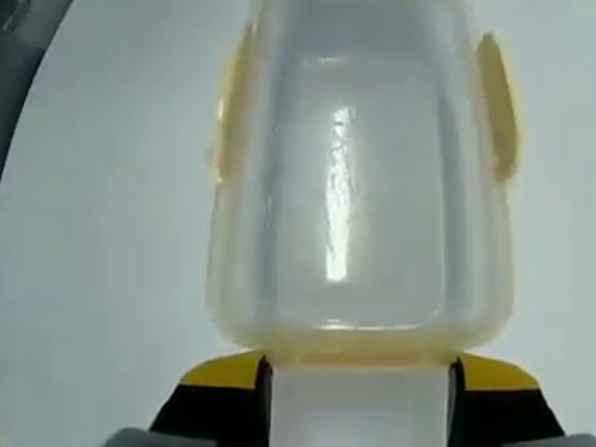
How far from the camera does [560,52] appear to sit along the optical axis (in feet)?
0.664

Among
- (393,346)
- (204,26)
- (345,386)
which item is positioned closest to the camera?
(393,346)

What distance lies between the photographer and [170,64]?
9.36 inches

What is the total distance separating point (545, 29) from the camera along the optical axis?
8.21 inches

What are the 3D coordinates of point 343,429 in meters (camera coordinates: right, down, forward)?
(0.020, 0.112, 0.172)

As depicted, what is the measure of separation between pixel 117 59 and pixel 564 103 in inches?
13.70

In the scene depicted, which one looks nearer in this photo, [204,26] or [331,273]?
[331,273]

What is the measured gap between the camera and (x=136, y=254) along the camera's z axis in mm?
208

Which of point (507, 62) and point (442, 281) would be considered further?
point (507, 62)

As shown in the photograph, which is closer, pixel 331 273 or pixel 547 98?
pixel 331 273

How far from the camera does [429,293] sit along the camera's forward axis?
15.3 cm

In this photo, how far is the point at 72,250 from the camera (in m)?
0.214

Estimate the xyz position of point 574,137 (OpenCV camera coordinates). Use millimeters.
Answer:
(187, -54, 187)

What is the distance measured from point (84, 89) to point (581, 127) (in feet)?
1.256

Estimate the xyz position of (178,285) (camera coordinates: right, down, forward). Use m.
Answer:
(-0.070, 0.037, 0.200)

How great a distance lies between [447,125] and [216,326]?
169 millimetres

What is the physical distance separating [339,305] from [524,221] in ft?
0.398

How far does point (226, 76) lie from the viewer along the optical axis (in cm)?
22.8

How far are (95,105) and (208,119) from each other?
106 mm

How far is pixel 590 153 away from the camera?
7.21 inches

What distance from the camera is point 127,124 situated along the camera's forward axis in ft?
0.755

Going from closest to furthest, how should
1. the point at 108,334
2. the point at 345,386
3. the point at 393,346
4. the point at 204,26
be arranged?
the point at 393,346, the point at 345,386, the point at 108,334, the point at 204,26
